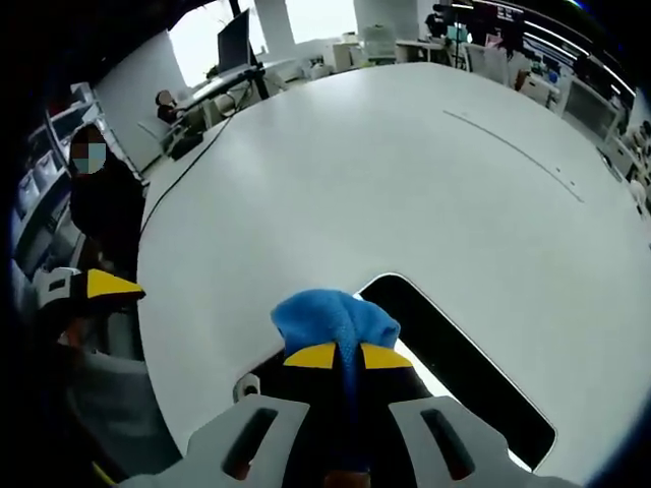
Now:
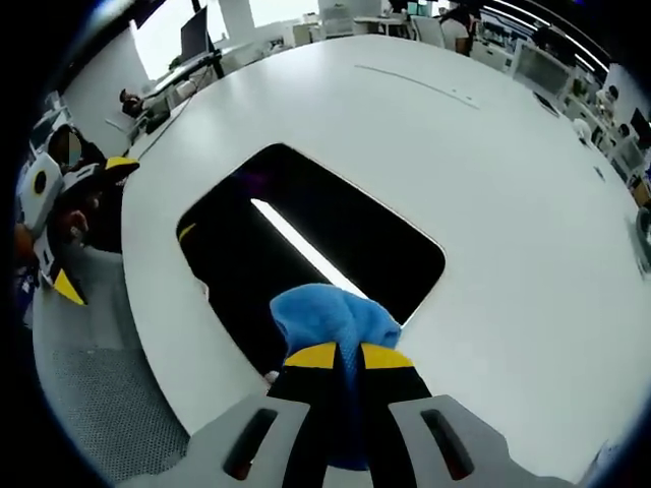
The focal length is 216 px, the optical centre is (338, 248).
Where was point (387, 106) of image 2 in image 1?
[515, 205]
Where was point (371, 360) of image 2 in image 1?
on the gripper
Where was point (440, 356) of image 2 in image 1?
out of view
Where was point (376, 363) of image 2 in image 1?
on the gripper
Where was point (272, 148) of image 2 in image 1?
[386, 286]
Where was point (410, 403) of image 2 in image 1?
on the gripper
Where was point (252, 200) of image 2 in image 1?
hidden
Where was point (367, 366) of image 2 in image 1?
on the gripper
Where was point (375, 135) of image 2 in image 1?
[519, 273]
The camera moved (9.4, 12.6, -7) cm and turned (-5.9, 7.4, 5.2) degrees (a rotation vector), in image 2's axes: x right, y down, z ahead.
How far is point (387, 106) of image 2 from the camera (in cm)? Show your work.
In image 1: (515, 205)
Lens distortion: too large to triangulate
Depth by eye ≈ 26.0 cm
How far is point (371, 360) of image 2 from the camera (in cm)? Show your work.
In image 1: it moves with the camera, so can't triangulate
Depth by eye ≈ 8.7 cm
